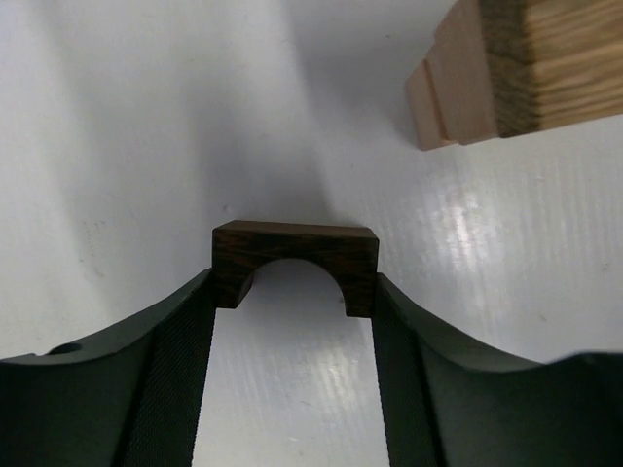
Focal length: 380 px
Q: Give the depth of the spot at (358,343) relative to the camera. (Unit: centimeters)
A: 17.0 centimeters
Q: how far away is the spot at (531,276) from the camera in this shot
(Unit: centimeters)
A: 16.2 centimeters
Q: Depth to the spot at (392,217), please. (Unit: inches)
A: 6.4 inches
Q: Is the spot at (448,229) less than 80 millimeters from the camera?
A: No
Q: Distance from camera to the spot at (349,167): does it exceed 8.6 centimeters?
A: Yes
